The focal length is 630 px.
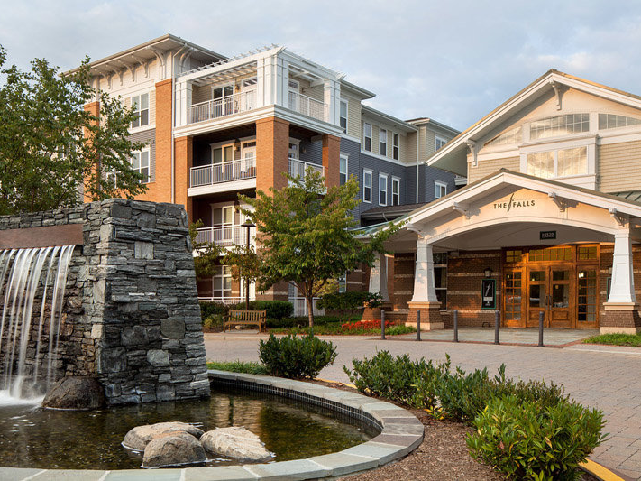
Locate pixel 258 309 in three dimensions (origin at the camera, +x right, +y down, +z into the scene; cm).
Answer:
(-274, 306, 2770)

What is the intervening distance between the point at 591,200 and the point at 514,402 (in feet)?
52.4

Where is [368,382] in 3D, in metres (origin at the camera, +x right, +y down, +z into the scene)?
(0.66, 1.96, 8.67)

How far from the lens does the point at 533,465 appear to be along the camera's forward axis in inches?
188

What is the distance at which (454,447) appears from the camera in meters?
6.14

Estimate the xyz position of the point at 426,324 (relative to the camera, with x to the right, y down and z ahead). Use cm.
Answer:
(397, 313, 2340)

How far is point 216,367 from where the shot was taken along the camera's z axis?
39.1ft

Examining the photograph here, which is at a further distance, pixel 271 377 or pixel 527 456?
pixel 271 377

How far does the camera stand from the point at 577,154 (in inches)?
937

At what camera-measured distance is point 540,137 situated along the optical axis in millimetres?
24743

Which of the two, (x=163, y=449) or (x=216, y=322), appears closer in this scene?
(x=163, y=449)

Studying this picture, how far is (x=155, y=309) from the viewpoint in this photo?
9872mm

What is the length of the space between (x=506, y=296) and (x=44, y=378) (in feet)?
65.6

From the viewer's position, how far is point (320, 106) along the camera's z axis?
33628 mm

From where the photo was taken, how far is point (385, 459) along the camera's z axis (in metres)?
5.70

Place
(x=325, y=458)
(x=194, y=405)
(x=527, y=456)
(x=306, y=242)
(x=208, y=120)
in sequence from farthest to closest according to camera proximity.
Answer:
(x=208, y=120) > (x=306, y=242) > (x=194, y=405) > (x=325, y=458) > (x=527, y=456)

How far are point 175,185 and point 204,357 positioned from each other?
24.5m

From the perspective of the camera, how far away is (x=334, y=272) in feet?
78.2

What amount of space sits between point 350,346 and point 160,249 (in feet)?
31.7

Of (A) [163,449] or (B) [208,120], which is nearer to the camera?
(A) [163,449]

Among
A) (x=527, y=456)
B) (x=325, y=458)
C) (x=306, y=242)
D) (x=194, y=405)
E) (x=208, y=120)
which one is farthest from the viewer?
(x=208, y=120)

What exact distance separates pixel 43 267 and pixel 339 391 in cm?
544

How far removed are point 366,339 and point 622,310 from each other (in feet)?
26.6
